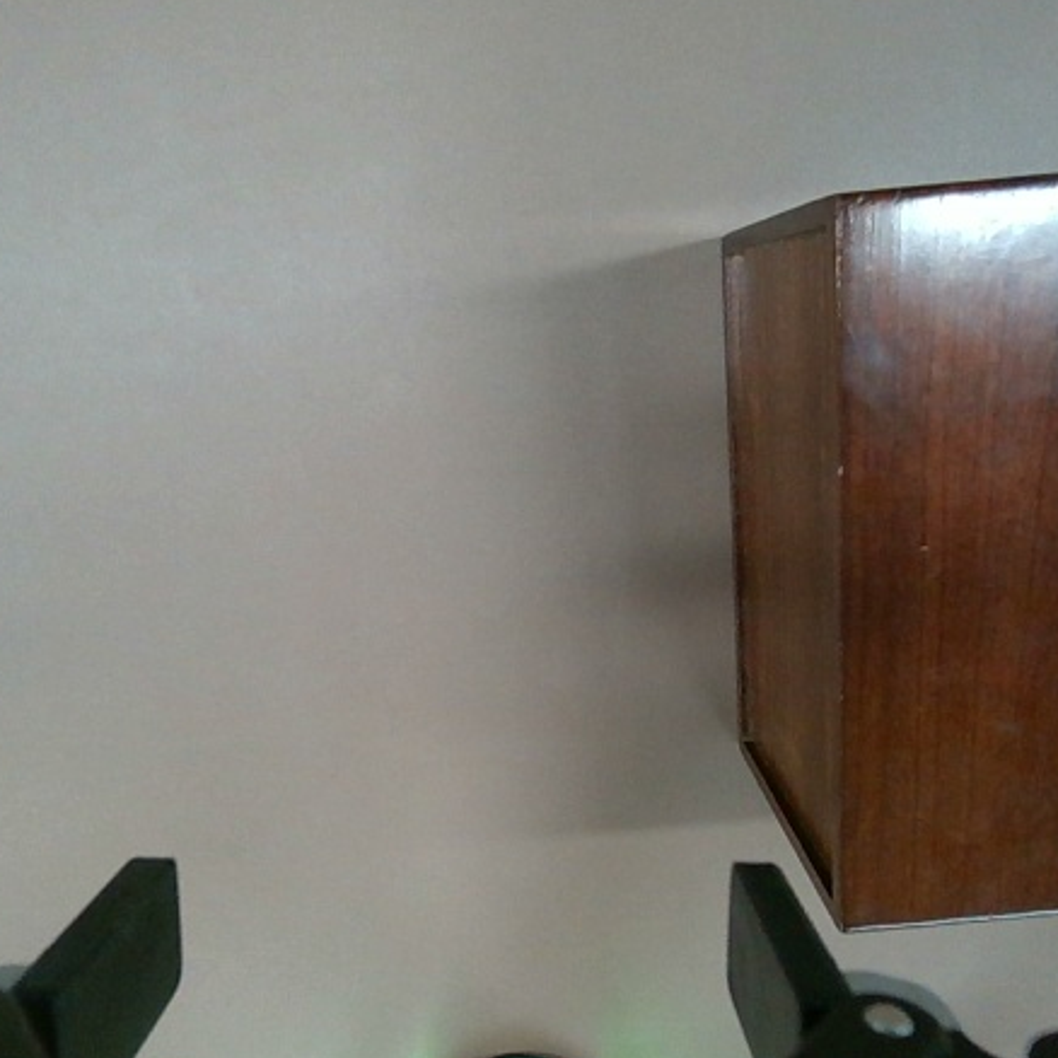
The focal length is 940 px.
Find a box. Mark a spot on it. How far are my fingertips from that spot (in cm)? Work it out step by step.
Where the fingertips would meet: pixel (453, 912), depth: about 16.4 cm
Box: pixel (1039, 551), depth: about 41.7 cm
Ahead = object depth - fingertip depth = 41.7 - 16.4 = 25.3 cm
Right of the fingertips: about 24.7 cm
Down from the fingertips: about -6.5 cm
Distance = sqrt(ahead^2 + right^2 + down^2) = sqrt(25.3^2 + 24.7^2 + (-6.5)^2) = 36.0 cm
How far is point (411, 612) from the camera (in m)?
0.65
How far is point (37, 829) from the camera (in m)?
0.69
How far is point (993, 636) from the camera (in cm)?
42.7
